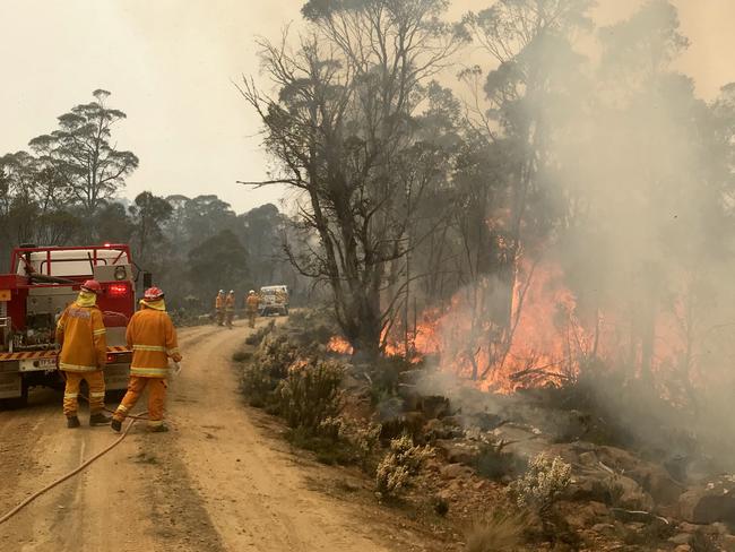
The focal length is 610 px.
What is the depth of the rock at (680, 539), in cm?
615.2
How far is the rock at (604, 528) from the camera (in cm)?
639.5
